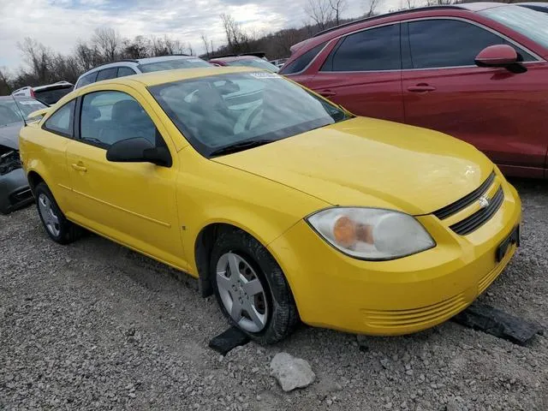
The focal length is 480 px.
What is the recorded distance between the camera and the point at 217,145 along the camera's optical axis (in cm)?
284

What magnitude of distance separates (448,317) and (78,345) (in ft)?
7.05

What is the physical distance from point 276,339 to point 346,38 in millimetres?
3635

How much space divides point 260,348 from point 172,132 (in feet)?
4.51

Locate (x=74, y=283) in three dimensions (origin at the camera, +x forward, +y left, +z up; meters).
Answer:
(3.78, 1.58, -0.62)

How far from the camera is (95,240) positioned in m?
4.64

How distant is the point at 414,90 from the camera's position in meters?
4.46

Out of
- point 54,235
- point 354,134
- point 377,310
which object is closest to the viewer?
point 377,310

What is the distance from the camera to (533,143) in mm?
3850

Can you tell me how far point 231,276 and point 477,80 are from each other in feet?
9.28

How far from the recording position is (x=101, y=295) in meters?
3.52

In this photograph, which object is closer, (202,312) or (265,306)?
(265,306)

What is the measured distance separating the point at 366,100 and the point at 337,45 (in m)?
0.78

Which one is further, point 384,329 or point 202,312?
point 202,312

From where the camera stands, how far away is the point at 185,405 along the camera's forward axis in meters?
2.33

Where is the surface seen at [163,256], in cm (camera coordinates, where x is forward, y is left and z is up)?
(315, 73, -34)

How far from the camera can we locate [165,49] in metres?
66.9

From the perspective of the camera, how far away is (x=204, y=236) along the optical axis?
9.09 ft

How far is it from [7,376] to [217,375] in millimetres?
1258

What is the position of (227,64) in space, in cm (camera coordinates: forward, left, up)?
(1109, 108, 327)

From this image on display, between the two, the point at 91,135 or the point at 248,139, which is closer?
the point at 248,139

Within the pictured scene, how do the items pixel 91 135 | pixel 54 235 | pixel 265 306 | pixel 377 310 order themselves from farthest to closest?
1. pixel 54 235
2. pixel 91 135
3. pixel 265 306
4. pixel 377 310

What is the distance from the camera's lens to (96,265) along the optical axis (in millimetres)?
4051
